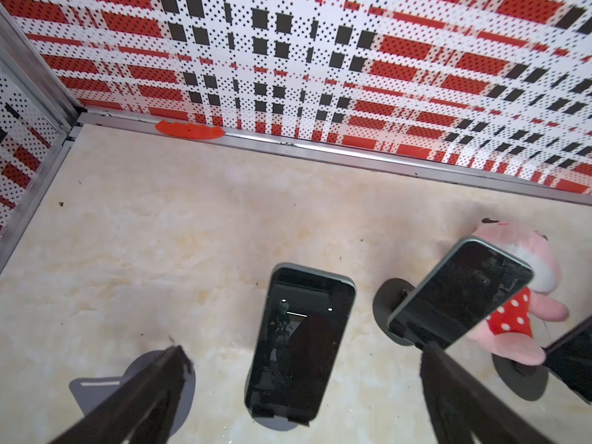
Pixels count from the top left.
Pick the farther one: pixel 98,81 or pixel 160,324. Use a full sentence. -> Of the pair pixel 98,81 and pixel 160,324, the one farther out is pixel 98,81.
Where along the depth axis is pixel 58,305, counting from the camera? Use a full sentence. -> In camera coordinates, pixel 58,305 has a depth of 31.4 centimetres.
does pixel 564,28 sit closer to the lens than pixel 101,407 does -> no
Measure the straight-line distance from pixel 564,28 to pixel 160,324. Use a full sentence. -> Between pixel 564,28 and pixel 160,324, the distance is 60.7 centimetres.
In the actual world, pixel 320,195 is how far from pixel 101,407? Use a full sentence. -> The straight-line distance between pixel 320,195 and pixel 101,407 is 37.8 centimetres.
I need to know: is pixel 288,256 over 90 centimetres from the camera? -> no
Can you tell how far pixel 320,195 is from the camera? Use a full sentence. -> From the lens, pixel 320,195 is about 42.2 centimetres away.
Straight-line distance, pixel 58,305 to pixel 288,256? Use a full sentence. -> The 3D distance between pixel 58,305 and pixel 288,256 comes to 29.0 centimetres.
